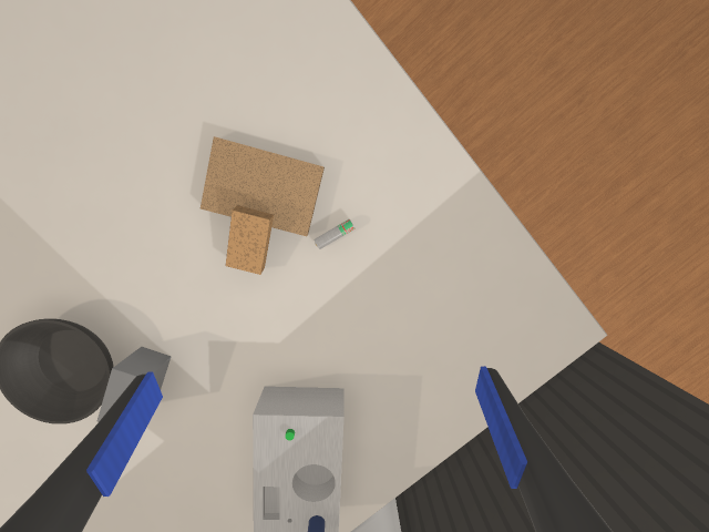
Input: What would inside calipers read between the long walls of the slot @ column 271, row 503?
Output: 0.020 m
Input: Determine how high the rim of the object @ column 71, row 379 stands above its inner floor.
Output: 0.033 m
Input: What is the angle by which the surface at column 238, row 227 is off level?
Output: 16°
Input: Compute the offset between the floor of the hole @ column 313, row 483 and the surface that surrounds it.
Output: 0.027 m
